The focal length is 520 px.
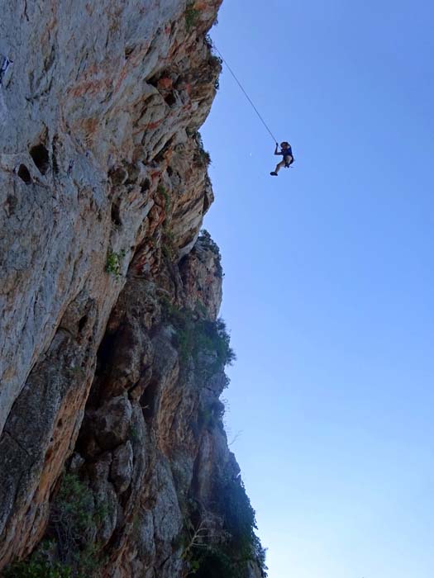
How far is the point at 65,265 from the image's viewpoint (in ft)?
35.6

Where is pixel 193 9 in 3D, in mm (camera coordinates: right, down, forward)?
(-796, -9292, 17422)

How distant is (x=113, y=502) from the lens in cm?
1388

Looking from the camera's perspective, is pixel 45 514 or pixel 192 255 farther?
pixel 192 255

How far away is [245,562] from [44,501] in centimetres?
1077

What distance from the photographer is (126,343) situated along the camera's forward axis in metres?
16.9

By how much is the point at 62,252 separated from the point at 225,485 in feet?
48.3

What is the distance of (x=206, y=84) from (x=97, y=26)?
8.84 meters

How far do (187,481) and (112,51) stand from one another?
47.8 feet

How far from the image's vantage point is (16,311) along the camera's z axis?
8.55 m

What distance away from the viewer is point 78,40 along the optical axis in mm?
10609

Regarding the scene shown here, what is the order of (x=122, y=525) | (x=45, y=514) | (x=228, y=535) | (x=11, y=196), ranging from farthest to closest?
(x=228, y=535), (x=122, y=525), (x=45, y=514), (x=11, y=196)

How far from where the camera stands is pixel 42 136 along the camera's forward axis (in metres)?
9.66

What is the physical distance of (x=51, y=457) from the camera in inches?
448

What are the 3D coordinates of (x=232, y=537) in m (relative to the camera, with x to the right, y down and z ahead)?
(0.60, 9.50, 20.06)

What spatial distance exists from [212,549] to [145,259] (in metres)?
10.8

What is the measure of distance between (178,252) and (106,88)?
12981 mm

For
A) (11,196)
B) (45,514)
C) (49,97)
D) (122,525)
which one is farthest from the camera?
(122,525)

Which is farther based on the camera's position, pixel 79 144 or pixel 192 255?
pixel 192 255

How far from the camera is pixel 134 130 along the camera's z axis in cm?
1575

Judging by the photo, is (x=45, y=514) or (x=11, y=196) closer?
(x=11, y=196)

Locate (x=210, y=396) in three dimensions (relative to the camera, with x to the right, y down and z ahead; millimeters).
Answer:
(-294, 4794, 23312)

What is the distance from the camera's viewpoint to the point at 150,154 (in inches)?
666
